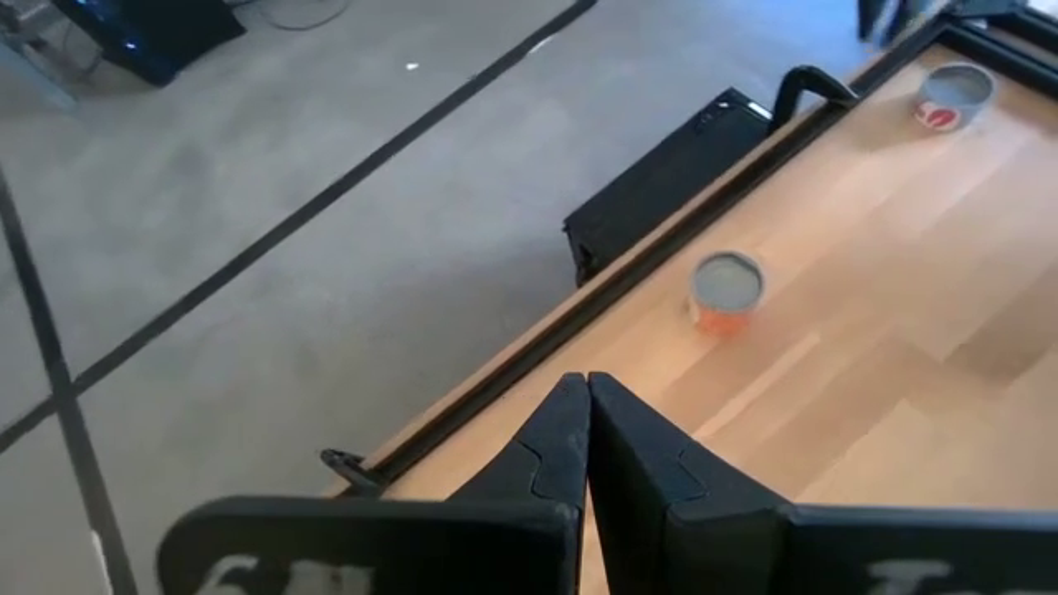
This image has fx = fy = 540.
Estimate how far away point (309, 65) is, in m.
2.16
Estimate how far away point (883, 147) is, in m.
0.57
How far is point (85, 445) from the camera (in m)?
1.62
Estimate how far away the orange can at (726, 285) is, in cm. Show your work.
True span: about 7.9 cm
Edge pixels: (726, 252), (726, 334)
Apparent span = 334 - 252 = 82 px
Depth = focal length * true span / apparent span = 540 * 7.9 / 82 = 52.0 cm
